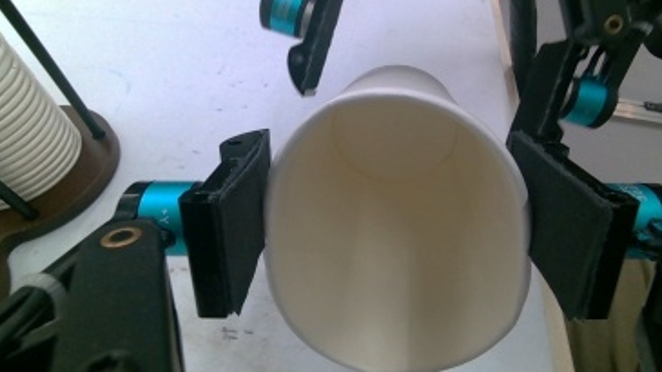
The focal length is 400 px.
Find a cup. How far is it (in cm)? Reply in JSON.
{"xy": [398, 220], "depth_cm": 12.3}
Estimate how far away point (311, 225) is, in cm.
10.3
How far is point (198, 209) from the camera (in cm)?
7.1
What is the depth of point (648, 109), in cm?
110.4
